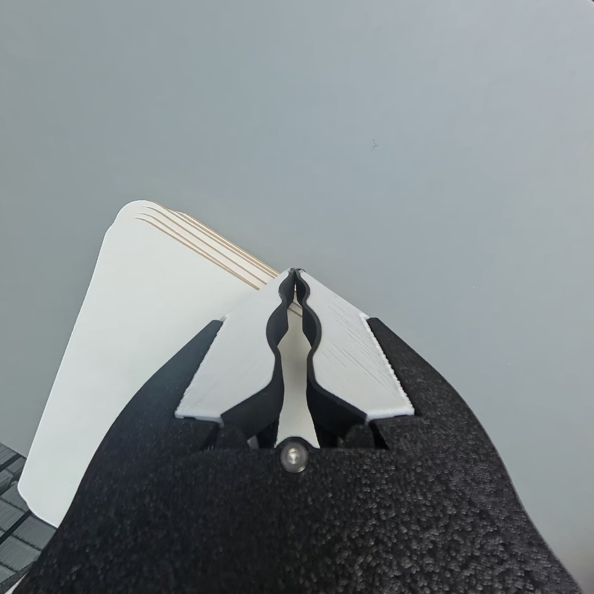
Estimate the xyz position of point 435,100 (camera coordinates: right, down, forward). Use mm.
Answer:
(79, -112, 141)

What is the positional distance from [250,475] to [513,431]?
24.5 centimetres

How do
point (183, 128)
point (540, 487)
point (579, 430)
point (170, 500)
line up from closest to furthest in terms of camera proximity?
point (170, 500) < point (183, 128) < point (579, 430) < point (540, 487)

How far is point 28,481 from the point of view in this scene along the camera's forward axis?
224 millimetres

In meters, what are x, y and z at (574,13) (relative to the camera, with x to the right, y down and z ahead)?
(0.137, -0.140, 0.123)

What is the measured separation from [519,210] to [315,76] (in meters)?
0.147

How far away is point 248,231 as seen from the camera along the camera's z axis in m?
0.180

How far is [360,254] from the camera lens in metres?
0.174

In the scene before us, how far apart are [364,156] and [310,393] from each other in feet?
0.480

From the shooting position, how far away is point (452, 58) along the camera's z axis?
0.135m

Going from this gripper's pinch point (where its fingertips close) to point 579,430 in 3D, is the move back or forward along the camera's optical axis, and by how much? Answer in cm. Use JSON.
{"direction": "forward", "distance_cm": 3.6}

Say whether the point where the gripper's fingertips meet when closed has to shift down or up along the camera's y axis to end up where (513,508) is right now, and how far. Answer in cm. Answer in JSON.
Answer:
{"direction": "down", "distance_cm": 5.5}

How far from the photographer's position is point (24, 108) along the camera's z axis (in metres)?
0.177

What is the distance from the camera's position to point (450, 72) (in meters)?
0.137

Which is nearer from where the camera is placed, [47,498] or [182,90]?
[182,90]

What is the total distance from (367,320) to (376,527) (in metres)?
0.063

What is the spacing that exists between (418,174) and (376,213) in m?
0.032

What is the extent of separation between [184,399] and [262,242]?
0.133 meters

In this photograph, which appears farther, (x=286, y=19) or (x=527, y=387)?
(x=527, y=387)

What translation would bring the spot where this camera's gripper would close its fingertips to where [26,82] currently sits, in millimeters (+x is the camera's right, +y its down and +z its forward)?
(-186, -133, 19)

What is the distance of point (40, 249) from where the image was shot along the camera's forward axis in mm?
211

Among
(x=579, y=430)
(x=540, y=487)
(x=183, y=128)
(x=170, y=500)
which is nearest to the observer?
(x=170, y=500)

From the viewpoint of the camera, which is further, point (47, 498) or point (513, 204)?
point (47, 498)

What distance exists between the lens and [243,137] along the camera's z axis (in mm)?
162

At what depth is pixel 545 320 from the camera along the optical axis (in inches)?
6.65

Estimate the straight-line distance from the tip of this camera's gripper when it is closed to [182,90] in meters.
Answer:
0.138

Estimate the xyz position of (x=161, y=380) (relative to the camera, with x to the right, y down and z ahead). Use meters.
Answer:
(-0.039, 0.024, 0.072)
